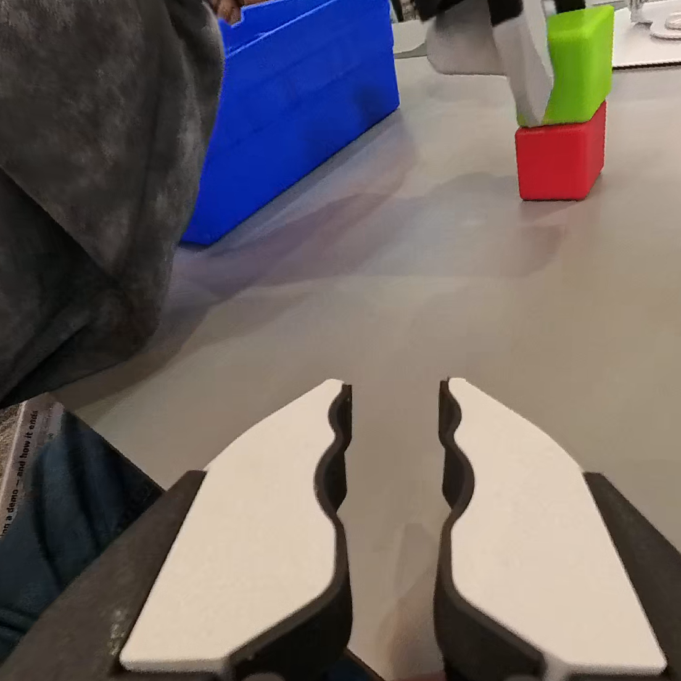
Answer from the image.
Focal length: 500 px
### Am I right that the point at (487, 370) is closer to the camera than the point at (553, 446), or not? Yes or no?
no

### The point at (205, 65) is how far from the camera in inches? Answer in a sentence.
The distance between the camera and the point at (205, 65) comes out to 11.7in.

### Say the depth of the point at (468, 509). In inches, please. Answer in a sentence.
From the viewpoint of this photo, the point at (468, 509) is 3.1in away.

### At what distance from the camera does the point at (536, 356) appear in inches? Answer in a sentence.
The z-distance from the camera to the point at (536, 356) is 8.4in.

